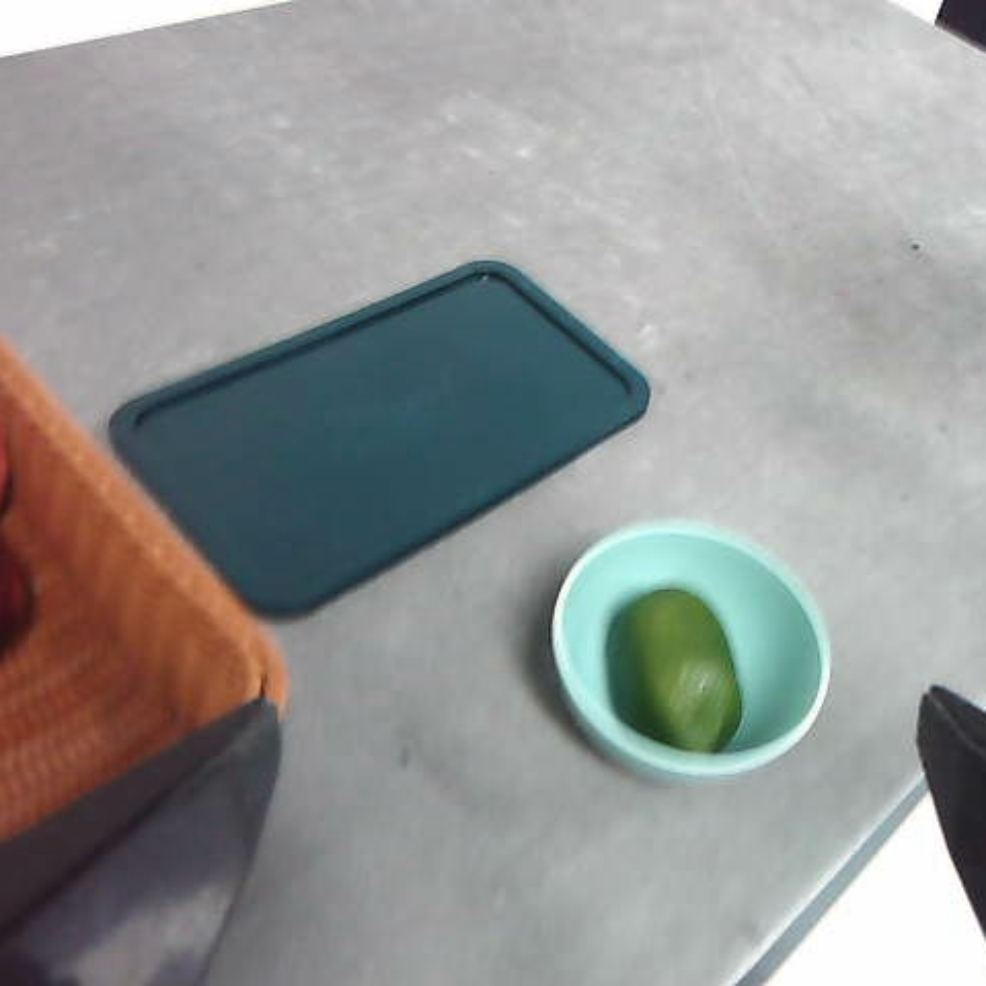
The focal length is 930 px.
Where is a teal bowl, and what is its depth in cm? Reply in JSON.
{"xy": [773, 621], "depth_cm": 43.0}
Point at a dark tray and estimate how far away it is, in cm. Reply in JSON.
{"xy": [311, 461], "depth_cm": 48.4}
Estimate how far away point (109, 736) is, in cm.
37.6
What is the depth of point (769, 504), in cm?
52.1
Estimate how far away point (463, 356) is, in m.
0.55
